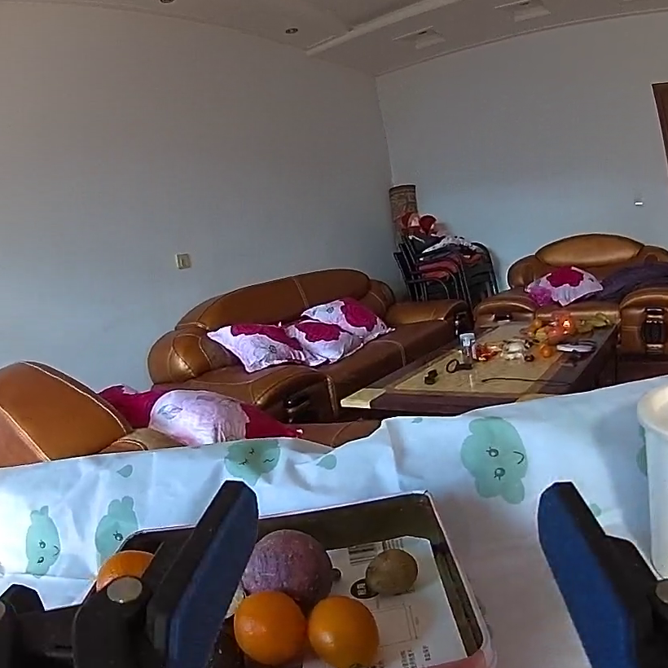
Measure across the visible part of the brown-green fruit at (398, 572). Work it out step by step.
Actual span: about 2.9 cm
Opposite edges: (366, 572), (418, 572)
Span in pixels = 418 - 366 = 52 px
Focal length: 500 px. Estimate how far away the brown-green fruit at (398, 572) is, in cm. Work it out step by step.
Depth = focal length * actual span / span in pixels = 500 * 2.9 / 52 = 27.9 cm
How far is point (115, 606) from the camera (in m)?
0.07
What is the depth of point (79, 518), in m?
0.33
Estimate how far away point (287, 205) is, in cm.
356.0
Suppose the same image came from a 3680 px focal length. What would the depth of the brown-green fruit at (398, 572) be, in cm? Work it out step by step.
Depth = focal length * actual span / span in pixels = 3680 * 2.9 / 52 = 205.2 cm
